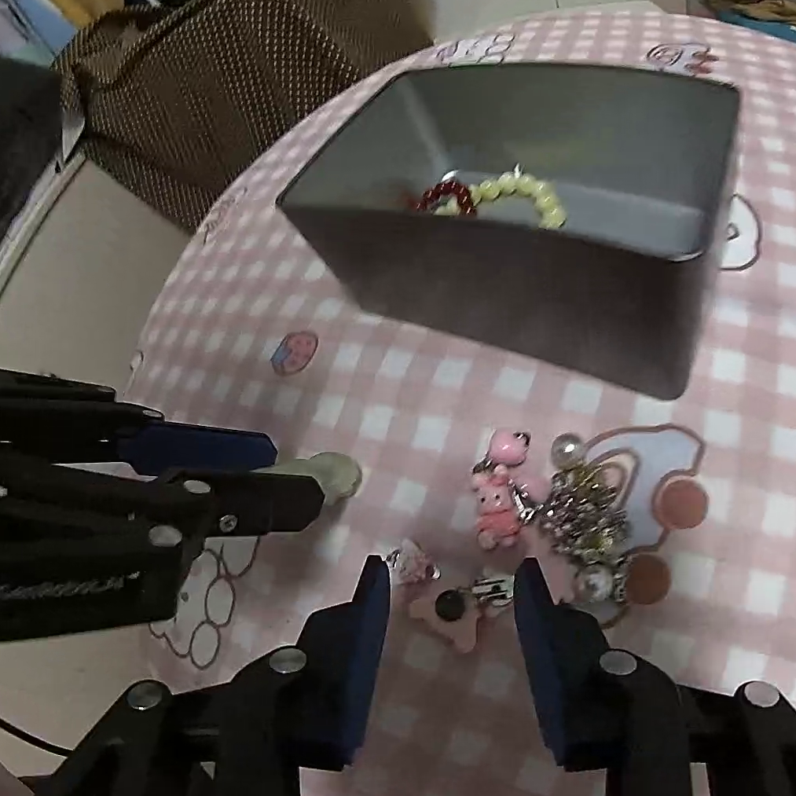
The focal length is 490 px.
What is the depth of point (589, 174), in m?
0.180
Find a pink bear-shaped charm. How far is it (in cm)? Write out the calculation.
Location: (496, 508)
Edge pixels: (489, 470), (501, 546)
Size in the image = √((501 - 489)² + (546 - 470)²) = 77 px
Real size ≈ 2.5 cm
Distance = focal length · real size / size in the image = 490 · 2.5 / 77 = 15.9 cm
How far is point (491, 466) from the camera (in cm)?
15.8
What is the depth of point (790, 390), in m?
0.132
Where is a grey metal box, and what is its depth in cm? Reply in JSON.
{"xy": [605, 295], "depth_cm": 11.4}
